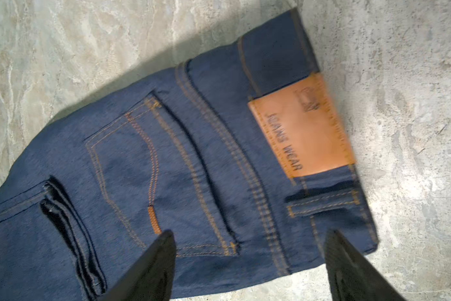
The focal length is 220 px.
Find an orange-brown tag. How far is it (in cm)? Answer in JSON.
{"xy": [295, 115], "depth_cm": 16.5}
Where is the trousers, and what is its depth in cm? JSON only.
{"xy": [159, 158], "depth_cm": 21.2}
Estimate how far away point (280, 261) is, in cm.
19.3
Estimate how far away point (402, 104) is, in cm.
15.6
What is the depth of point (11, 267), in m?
0.32
